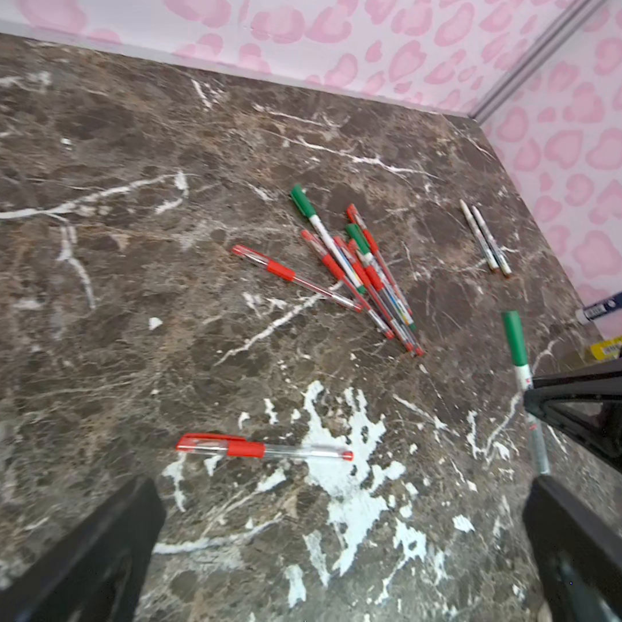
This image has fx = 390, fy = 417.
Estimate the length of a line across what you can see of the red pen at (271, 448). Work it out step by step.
True size ≈ 14.7 cm
Opposite edges: (178, 442), (353, 455)
Size in the image = sqrt((353 - 178)^2 + (455 - 442)^2) = 175 px
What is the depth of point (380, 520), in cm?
34.1
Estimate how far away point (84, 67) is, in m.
0.384
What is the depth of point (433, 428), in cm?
41.6
